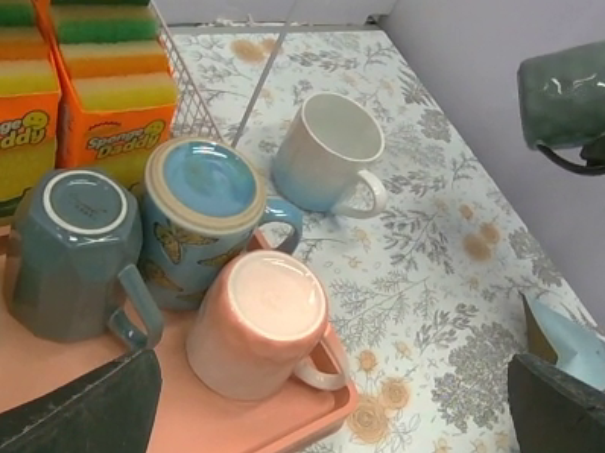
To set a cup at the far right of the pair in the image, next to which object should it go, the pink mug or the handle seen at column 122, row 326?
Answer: The pink mug.
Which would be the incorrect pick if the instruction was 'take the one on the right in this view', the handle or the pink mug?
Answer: The handle.
